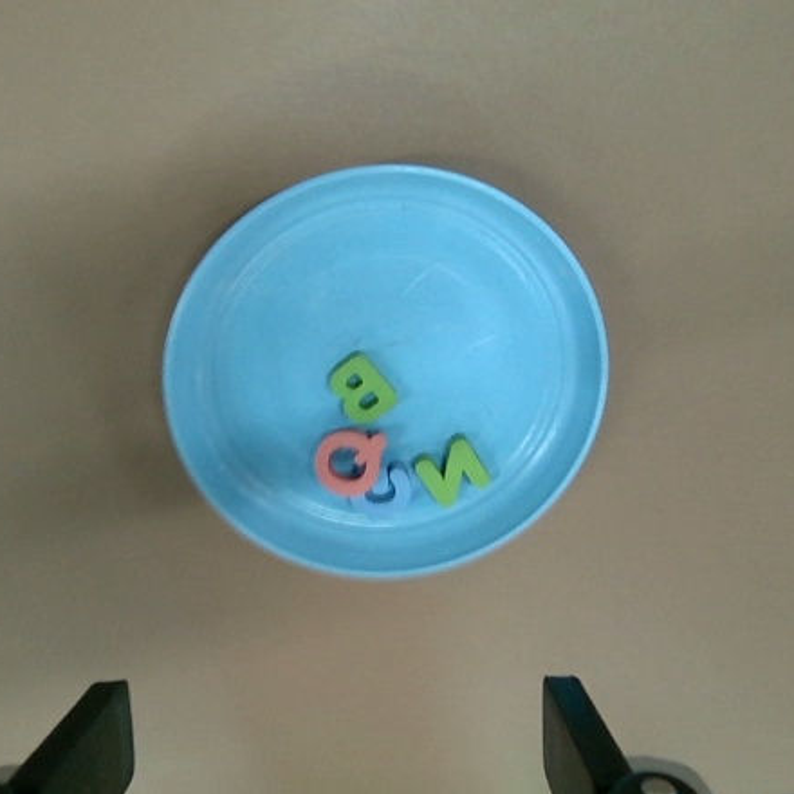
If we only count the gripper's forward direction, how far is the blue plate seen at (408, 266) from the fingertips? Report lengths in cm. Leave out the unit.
15.8
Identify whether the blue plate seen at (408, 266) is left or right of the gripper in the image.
right
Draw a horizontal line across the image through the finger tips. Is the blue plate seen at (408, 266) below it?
no
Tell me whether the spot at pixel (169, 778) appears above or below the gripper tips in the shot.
below
